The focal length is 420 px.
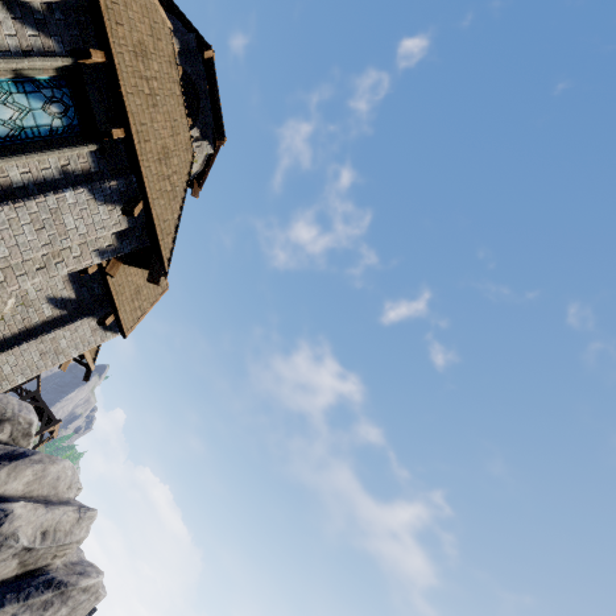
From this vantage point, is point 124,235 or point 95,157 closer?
point 95,157

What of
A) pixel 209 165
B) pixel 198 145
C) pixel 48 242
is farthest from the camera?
pixel 209 165

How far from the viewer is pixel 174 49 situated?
11.1m

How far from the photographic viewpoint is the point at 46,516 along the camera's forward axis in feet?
20.4

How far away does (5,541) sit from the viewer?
5.39 m

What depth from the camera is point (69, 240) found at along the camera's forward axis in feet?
26.1

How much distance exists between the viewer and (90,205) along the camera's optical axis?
26.9ft

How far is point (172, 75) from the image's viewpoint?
10869mm

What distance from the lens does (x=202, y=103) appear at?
14.7 m

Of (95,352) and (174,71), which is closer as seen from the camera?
(174,71)

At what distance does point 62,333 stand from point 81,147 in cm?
535

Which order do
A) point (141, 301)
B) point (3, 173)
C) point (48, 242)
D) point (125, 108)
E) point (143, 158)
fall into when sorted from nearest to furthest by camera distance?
point (3, 173)
point (48, 242)
point (125, 108)
point (143, 158)
point (141, 301)

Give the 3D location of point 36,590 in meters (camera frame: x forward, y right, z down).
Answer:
(6.02, -4.41, 4.55)

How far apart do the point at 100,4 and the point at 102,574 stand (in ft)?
33.4

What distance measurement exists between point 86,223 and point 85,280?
12.9 ft

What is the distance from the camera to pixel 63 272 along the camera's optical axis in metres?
8.15

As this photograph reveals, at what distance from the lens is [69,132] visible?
26.4ft

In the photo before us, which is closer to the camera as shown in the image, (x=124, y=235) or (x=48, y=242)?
(x=48, y=242)

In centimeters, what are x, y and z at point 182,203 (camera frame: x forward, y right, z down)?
(1090, -331, -262)

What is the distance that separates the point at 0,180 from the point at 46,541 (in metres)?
6.10

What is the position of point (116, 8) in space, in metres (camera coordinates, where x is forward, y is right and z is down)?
(8.14, -3.63, -5.51)

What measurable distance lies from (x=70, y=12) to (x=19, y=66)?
1.43m

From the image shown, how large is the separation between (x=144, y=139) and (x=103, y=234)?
7.21ft
